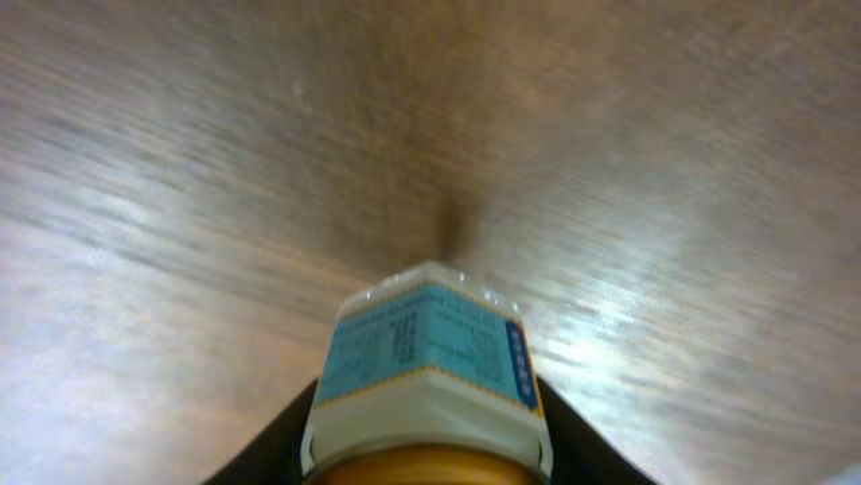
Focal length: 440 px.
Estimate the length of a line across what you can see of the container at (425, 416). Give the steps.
Actual size ≈ 3.7 cm
Edges: (322, 373), (533, 373)
Size in pixels = 533 - 322 = 211 px
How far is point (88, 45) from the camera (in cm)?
9.5
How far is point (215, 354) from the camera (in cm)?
14.1
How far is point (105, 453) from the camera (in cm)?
17.6
